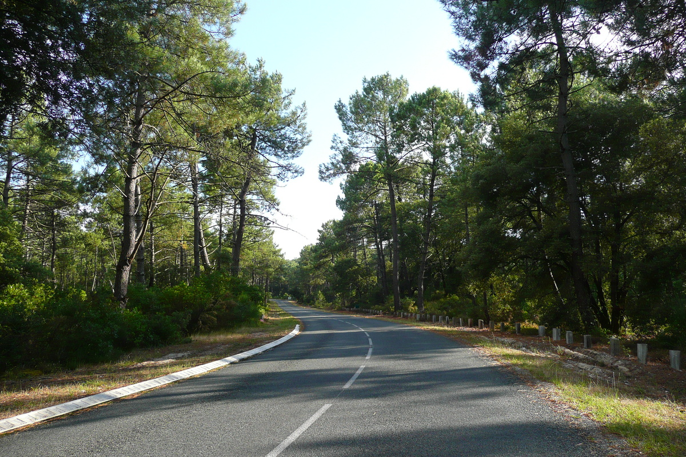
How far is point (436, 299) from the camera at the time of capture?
40188 mm

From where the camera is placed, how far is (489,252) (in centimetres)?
1897

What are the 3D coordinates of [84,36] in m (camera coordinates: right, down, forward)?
(-4.70, -3.49, 7.49)

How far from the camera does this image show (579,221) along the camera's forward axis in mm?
16531

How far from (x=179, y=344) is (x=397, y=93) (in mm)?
26268

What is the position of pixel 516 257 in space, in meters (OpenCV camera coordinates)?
(8.03, 1.36, 19.08)

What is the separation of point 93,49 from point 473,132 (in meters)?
26.3

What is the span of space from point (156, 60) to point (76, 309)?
6.57m

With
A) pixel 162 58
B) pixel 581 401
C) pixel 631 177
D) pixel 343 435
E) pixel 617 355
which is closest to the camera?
pixel 343 435

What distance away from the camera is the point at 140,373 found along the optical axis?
887 centimetres

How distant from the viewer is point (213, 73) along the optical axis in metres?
11.8

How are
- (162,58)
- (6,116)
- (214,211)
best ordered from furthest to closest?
(214,211) → (162,58) → (6,116)

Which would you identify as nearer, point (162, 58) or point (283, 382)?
point (283, 382)

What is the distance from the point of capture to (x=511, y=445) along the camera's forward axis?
4.44 metres

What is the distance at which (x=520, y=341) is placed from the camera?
15.4m

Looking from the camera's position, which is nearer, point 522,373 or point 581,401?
point 581,401

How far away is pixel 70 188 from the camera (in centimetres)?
2147

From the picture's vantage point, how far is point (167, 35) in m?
9.84

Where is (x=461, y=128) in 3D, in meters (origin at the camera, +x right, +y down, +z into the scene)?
(8.58, -7.22, 29.81)

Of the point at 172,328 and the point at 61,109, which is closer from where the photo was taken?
the point at 61,109

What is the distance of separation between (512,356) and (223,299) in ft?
44.7

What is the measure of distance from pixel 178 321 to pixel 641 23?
1638cm

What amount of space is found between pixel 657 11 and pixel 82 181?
670 inches
